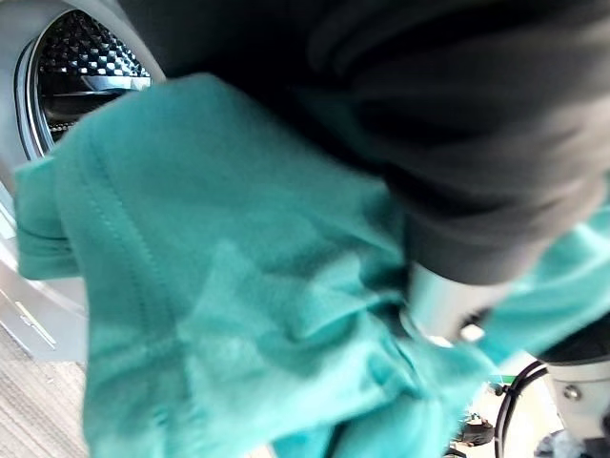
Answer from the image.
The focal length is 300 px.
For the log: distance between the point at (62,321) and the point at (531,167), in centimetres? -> 56.5 centimetres
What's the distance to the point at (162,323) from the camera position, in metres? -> 0.106 metres
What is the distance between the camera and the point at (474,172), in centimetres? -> 6.6 centimetres
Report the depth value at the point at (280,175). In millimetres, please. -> 100 millimetres
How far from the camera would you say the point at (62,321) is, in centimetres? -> 43.3 centimetres
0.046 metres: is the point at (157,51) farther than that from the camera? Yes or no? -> yes
